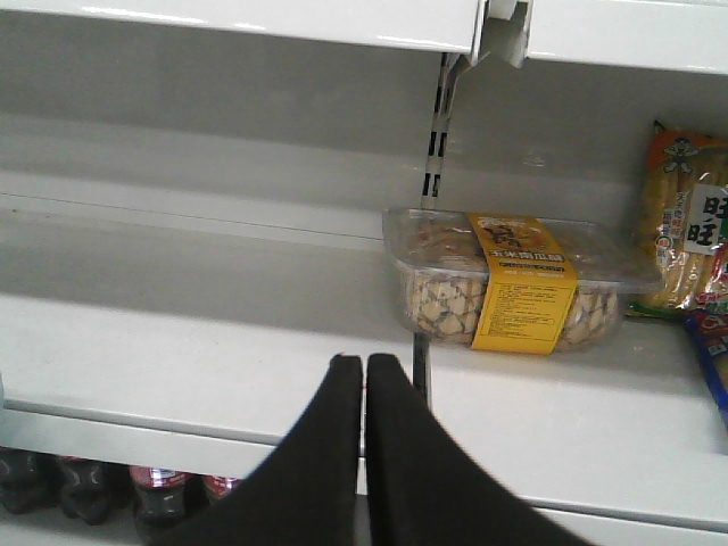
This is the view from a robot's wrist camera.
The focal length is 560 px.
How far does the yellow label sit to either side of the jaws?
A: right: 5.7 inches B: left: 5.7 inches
A
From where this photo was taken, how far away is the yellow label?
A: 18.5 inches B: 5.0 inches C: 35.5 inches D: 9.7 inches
A
